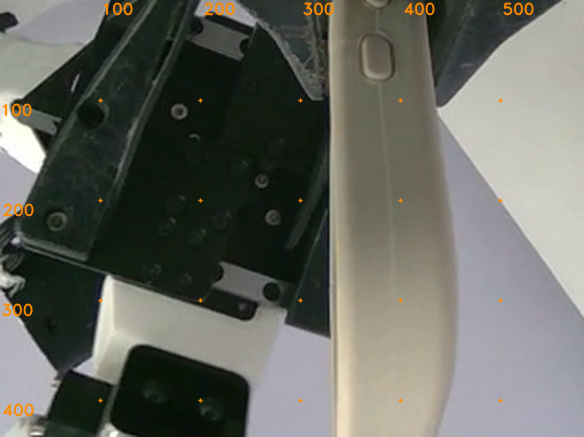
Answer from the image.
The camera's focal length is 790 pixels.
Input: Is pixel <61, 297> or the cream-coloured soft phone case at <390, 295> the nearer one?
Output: The cream-coloured soft phone case at <390, 295>.
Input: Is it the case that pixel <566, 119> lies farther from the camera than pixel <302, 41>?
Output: Yes.
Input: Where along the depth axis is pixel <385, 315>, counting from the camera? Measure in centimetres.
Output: About 7.5 cm.
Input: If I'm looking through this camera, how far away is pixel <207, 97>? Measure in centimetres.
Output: About 26.5 cm.
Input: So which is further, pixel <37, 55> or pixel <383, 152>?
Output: Pixel <37, 55>.
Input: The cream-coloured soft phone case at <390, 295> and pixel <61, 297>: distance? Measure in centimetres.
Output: About 26.3 cm.
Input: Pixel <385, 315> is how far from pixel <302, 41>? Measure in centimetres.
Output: About 4.6 cm.
